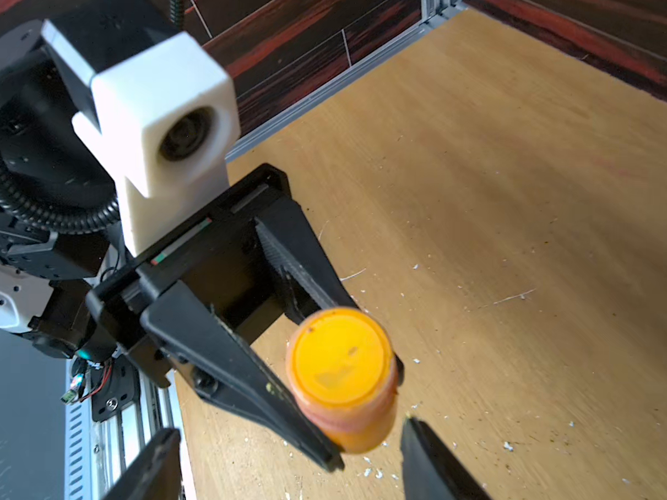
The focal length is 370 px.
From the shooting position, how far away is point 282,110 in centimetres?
77.5

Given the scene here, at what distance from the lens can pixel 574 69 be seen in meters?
0.554

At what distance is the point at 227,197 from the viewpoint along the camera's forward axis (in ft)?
0.554

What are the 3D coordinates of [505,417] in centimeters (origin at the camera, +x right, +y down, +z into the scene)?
(15.7, 14.6, 38.1)

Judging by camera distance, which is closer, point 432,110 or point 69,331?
point 69,331

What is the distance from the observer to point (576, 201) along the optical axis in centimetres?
46.3

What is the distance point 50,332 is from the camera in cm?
39.2

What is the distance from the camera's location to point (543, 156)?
50.3 centimetres

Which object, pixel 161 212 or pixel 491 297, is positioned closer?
pixel 161 212

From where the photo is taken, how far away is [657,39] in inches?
18.65

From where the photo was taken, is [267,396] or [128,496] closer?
[128,496]

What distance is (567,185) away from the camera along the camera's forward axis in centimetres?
47.7

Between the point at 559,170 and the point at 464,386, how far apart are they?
27.2cm

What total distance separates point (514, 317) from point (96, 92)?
42.7cm

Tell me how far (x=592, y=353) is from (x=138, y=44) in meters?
0.440

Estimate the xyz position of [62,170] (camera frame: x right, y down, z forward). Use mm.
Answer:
(-132, -36, 161)

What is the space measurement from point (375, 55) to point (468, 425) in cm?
62.5
